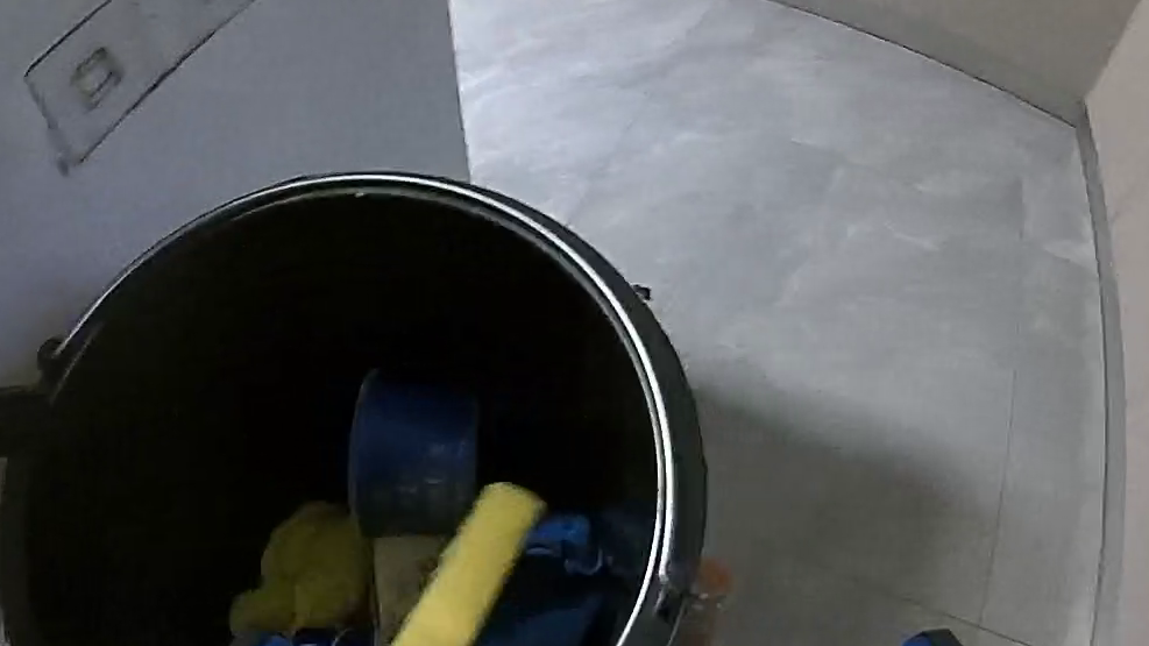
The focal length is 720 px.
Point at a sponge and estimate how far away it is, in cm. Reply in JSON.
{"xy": [454, 604], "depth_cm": 23.8}
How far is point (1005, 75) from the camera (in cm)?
132.6
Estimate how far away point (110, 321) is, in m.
0.23
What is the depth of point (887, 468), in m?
0.93
